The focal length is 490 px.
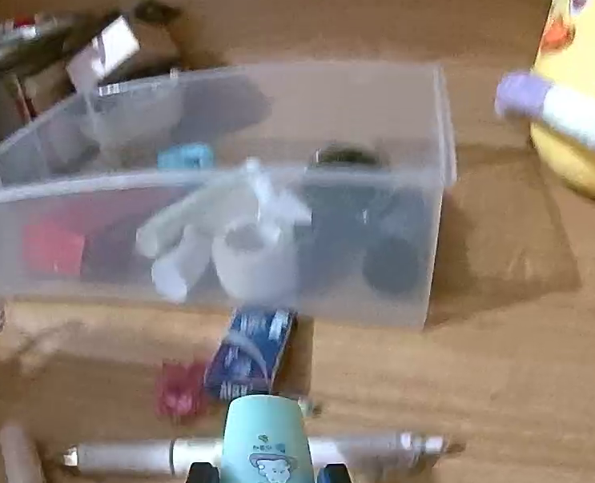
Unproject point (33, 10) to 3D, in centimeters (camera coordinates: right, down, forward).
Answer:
(-26.1, -25.9, 42.6)

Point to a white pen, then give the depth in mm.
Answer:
(143,456), 154 mm

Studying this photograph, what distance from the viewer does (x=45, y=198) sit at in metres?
0.204

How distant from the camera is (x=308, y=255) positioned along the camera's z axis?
195 millimetres

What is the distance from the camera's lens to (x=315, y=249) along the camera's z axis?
192mm

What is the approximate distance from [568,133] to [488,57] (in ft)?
0.558

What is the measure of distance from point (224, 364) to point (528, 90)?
21.8 centimetres

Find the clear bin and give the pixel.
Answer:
(425, 258)

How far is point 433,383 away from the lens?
0.590 ft

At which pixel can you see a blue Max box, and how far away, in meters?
[252, 351], 0.190 meters

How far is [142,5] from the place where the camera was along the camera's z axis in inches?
14.53

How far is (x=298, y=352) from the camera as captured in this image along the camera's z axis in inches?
7.92

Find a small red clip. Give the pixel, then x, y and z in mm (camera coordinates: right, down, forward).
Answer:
[177,393], at (-47, 58, 181)

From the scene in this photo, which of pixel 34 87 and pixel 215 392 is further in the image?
pixel 34 87

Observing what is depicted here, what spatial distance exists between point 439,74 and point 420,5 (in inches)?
5.39

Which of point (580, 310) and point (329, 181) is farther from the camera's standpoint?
point (580, 310)

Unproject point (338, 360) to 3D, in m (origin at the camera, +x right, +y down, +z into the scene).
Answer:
(0.017, 0.047, 0.195)

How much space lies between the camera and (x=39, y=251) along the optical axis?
0.228m

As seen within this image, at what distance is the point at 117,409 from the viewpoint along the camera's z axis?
0.184m

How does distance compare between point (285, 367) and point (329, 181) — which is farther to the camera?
point (285, 367)

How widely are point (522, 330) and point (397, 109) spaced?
0.536ft
